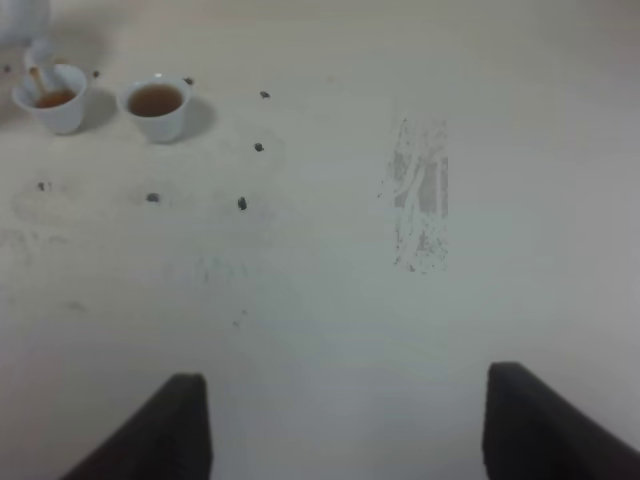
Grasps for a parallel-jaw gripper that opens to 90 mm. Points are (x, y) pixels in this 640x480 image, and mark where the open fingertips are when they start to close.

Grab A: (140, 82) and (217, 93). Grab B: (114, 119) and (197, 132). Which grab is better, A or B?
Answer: B

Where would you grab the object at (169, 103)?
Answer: [[116, 127], [204, 109]]

